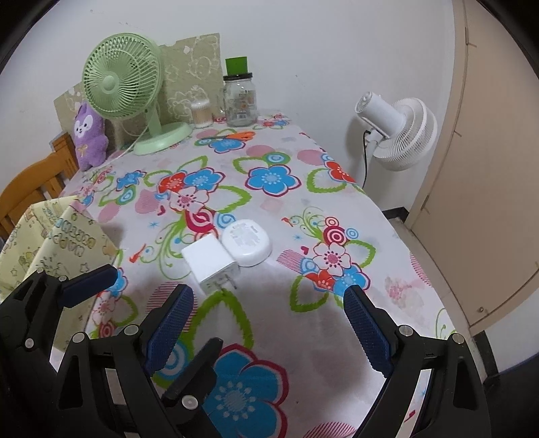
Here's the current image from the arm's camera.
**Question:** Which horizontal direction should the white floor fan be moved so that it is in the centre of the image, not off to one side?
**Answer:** left

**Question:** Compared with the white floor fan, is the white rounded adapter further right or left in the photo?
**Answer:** left

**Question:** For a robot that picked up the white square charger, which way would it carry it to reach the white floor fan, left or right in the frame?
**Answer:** right

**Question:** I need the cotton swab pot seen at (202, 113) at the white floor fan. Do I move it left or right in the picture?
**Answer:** right

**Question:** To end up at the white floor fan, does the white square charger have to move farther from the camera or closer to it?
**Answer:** farther

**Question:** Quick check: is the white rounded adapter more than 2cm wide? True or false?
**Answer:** true

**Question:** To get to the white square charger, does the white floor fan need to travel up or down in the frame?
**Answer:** down

